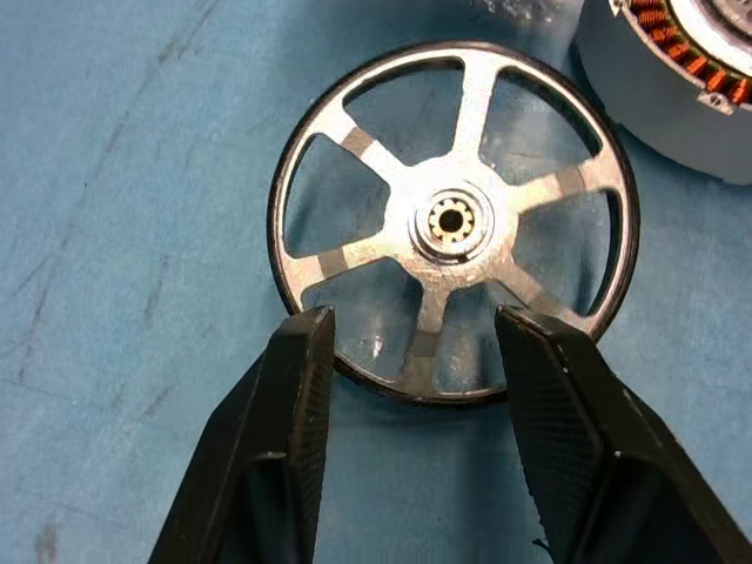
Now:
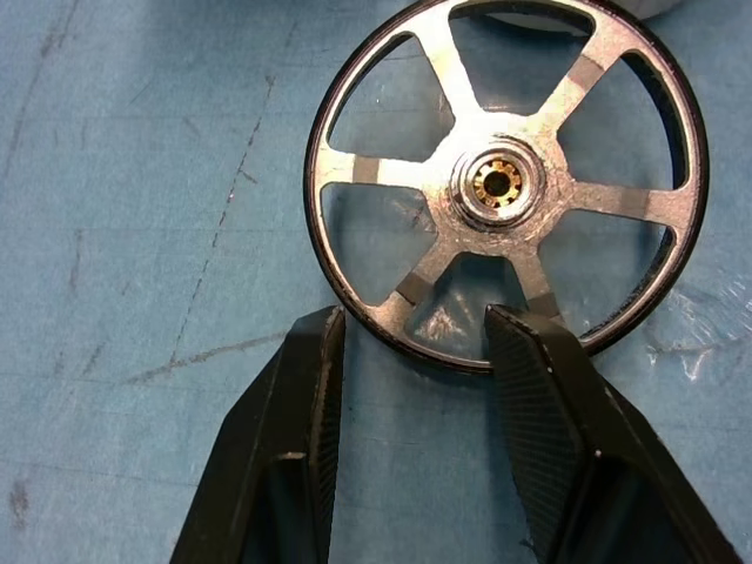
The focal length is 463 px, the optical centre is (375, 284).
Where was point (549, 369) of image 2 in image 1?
on the gripper
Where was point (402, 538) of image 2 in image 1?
out of view
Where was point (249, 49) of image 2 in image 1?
[382, 108]
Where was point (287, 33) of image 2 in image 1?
[425, 100]
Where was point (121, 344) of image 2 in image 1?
[193, 391]
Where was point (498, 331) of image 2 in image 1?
on the gripper
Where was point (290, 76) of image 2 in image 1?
[423, 146]
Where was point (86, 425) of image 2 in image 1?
[137, 474]
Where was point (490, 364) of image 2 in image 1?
on the gripper
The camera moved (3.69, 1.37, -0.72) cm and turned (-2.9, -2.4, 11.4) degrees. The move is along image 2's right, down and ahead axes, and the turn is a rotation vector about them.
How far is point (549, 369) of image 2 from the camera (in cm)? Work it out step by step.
Match in image 1: it moves with the camera, so can't triangulate
Estimated depth ~ 7.3 cm
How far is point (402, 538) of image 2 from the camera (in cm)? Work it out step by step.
Match in image 1: out of view, so can't triangulate
Estimated depth ~ 10.8 cm
